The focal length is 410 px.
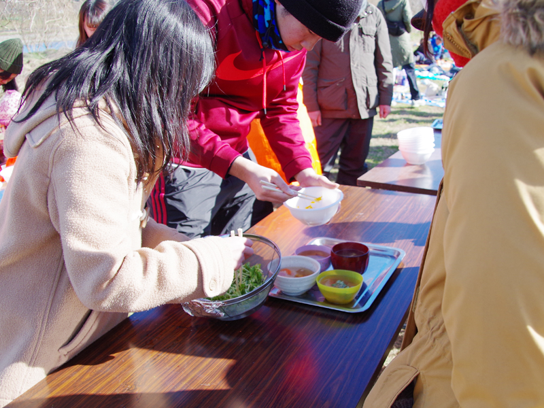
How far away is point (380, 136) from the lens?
7207 mm

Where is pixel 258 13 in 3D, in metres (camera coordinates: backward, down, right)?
(-1.81, -0.84, -0.06)

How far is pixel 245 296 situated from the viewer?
114cm

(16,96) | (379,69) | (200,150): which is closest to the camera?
(200,150)

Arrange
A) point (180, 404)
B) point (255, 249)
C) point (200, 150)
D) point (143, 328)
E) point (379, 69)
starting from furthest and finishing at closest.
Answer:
point (379, 69) → point (200, 150) → point (255, 249) → point (143, 328) → point (180, 404)

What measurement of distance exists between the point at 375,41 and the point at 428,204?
2627 millimetres

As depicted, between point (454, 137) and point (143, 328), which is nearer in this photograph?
point (454, 137)

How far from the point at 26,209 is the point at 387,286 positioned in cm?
108

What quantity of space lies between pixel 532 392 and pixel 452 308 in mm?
160

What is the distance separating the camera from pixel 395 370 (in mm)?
902

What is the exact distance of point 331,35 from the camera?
5.46 feet

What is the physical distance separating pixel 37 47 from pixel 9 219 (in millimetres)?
7236

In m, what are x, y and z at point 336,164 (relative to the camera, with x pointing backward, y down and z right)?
(-6.15, -0.58, 0.95)

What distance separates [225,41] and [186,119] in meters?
0.74

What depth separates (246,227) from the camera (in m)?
2.42

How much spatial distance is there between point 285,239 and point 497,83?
1.20 m

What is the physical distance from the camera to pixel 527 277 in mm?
598

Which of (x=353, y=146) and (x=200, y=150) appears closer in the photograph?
(x=200, y=150)

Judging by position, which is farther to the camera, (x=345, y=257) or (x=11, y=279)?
(x=345, y=257)

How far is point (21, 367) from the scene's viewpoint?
1.03 meters

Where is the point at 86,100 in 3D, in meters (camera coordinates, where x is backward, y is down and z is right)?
(-0.97, -0.24, -0.44)

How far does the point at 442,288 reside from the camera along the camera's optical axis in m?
0.83

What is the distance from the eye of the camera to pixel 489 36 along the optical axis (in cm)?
73
